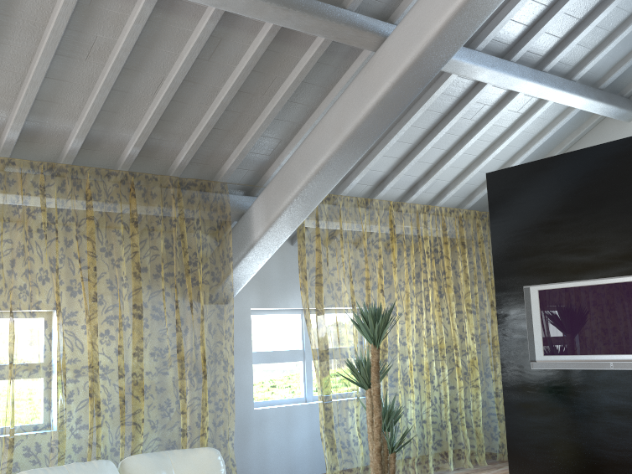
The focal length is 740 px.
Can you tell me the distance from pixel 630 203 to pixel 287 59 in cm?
260

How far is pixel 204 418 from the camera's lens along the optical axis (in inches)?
543

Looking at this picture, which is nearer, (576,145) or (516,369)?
(516,369)

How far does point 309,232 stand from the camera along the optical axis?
12.8m

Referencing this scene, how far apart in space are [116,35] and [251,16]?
0.85 m

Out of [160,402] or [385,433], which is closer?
[385,433]

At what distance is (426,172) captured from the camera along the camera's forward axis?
713 centimetres

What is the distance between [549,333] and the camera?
560 centimetres

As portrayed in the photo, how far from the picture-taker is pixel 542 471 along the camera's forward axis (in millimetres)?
5638

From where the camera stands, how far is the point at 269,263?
718 centimetres

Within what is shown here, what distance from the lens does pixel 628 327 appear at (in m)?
5.11

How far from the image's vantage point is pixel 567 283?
550 centimetres

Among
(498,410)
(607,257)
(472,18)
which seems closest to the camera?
(472,18)

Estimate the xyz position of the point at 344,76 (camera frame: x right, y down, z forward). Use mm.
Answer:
(208, -1193, 5517)

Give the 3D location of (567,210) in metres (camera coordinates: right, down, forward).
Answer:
(1.89, -0.20, 5.58)

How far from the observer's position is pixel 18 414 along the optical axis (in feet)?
31.9

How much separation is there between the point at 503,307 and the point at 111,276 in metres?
6.34

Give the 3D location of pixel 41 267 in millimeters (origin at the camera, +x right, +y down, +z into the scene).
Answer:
(-3785, 422, 10245)

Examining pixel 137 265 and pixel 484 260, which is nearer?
pixel 137 265

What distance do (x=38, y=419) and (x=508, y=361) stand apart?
661 cm

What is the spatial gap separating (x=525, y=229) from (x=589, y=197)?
60 cm

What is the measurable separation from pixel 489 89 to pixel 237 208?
2.34 meters

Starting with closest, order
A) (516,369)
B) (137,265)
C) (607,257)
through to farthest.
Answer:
(607,257), (516,369), (137,265)
